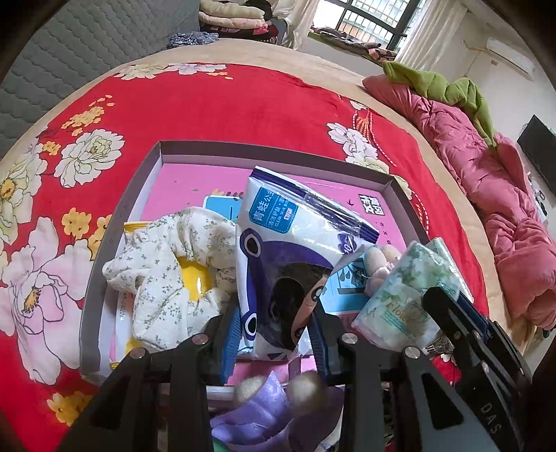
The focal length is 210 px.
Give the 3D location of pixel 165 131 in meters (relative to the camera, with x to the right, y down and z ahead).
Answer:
(-0.145, -0.146, 0.227)

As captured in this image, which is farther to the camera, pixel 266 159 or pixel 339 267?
pixel 266 159

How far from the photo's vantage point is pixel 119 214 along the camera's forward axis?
0.133 meters

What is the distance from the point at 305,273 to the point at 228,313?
1.64 inches

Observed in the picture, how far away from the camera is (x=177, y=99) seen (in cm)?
27.2

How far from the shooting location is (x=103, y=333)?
3.84 inches

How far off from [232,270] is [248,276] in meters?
0.025

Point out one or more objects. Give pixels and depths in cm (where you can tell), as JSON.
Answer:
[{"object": "wide bed", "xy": [278, 51]}, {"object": "red floral blanket", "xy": [215, 104], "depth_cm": 28.8}, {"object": "pink quilt", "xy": [487, 180]}, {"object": "air conditioner", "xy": [508, 57]}]

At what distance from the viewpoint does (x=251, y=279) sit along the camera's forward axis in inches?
4.24

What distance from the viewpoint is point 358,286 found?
179 mm

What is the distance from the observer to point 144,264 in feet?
0.310

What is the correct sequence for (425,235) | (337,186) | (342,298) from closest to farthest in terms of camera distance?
(342,298) → (425,235) → (337,186)

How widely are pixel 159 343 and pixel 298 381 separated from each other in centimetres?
6.6

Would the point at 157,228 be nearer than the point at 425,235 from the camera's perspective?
Yes

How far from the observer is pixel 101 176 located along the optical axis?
16.4cm

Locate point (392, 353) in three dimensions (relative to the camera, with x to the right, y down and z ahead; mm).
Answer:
(46, 43, 66)

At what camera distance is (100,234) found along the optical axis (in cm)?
13.9

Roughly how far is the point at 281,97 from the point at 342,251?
1.276ft
